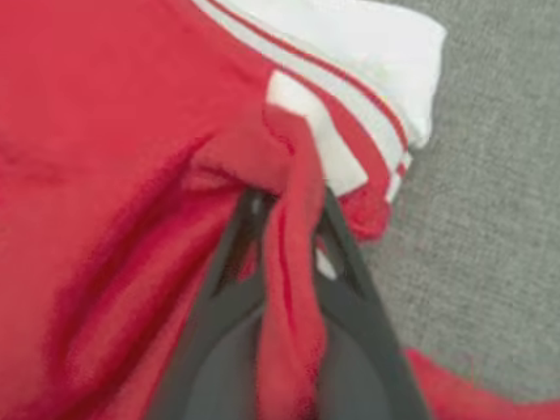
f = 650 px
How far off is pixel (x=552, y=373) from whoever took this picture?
14.4 cm
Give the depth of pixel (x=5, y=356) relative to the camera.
10.5 cm
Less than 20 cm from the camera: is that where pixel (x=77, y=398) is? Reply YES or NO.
YES
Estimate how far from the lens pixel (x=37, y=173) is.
12.9 cm
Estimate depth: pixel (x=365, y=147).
13.5 cm
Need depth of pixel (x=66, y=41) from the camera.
13.6 cm
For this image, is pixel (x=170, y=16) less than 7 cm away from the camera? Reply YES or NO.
NO
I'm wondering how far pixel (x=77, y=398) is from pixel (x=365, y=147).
7.3 cm
